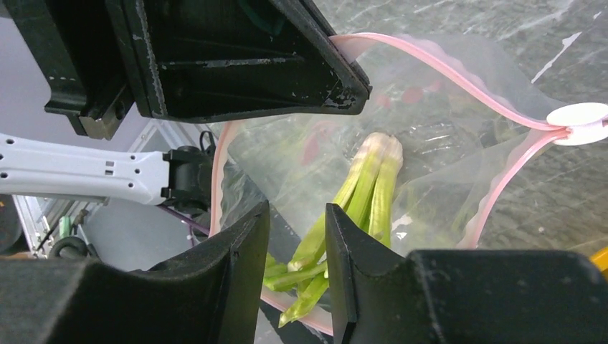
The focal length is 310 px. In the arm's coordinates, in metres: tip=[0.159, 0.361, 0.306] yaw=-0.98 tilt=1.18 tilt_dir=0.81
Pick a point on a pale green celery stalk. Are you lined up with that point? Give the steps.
Pale green celery stalk: at (302, 306)
Going straight down, the gripper lands at: (411, 236)
Offset right in the image ≈ -0.012 m
Offset up in the image ≈ -0.048 m
Image right, in the arm's axes = (cos(yaw), sin(yaw)) = (cos(-0.98), sin(-0.98)) = (0.557, -0.830)
Image up, in the arm's axes = (-sin(yaw), cos(yaw)) = (0.830, 0.557)
Move = offset right * image right + offset up * image up = -0.012 * (0.557, -0.830) + (-0.048) * (0.830, 0.557) = (-0.047, -0.017) m
Target = tip + move = (0.159, 0.361) + (-0.047, -0.017) = (0.112, 0.344) m
Distance to move = sqrt((-0.047)^2 + (-0.017)^2) = 0.050 m
Lined up (within 0.02 m)? 0.050 >= 0.02, so no
